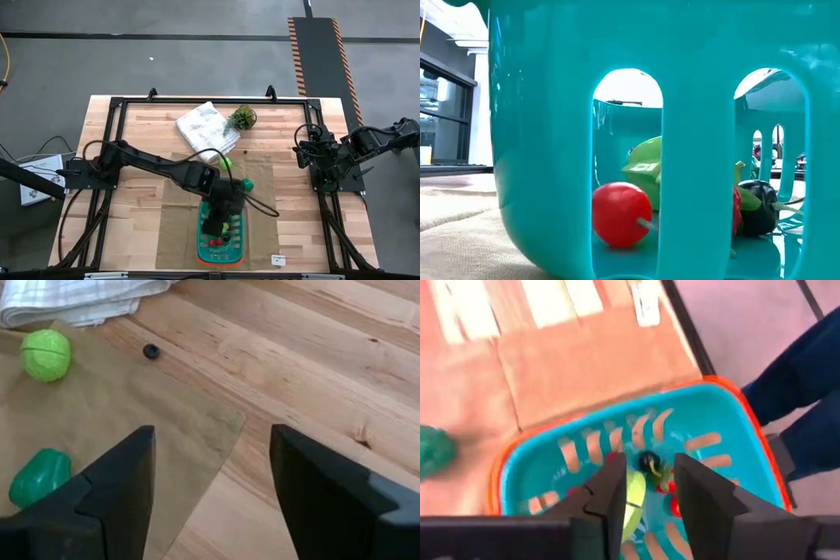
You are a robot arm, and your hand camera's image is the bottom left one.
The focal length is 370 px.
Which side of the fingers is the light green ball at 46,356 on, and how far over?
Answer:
5.5 inches left, more or less.
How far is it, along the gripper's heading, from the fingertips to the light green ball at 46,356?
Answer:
I'd say 9.6 inches.
